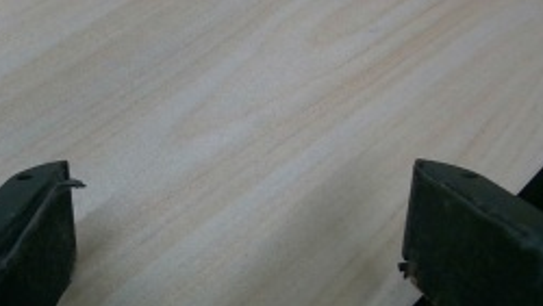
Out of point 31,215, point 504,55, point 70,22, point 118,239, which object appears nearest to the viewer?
point 31,215

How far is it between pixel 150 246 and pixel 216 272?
0.053 ft

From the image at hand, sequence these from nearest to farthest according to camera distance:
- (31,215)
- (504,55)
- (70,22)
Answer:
1. (31,215)
2. (70,22)
3. (504,55)

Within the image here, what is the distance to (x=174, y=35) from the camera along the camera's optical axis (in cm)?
13.2

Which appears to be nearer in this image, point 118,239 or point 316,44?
point 118,239

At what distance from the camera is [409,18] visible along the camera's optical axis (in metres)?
0.151

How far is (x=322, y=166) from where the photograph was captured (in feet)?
0.408

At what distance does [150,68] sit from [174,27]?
0.016 m

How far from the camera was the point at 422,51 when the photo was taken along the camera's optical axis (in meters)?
0.146

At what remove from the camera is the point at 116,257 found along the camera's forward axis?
10.4 centimetres

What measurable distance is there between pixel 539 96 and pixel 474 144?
2.8 centimetres

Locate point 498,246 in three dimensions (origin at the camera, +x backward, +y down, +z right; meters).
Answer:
(-0.073, 0.013, 0.032)

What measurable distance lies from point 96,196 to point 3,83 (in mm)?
41

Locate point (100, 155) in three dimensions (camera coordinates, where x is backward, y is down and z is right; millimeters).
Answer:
(-113, 1, -43)

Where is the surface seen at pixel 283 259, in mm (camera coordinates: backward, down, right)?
(-112, 25, 2)

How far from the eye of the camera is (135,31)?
0.426ft

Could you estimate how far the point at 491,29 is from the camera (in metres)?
0.155

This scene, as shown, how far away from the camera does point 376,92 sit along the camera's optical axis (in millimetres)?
137

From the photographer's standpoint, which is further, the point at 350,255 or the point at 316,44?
the point at 316,44

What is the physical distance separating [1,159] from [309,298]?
81 millimetres

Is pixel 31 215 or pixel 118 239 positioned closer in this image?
pixel 31 215

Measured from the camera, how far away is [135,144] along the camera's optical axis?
0.116m
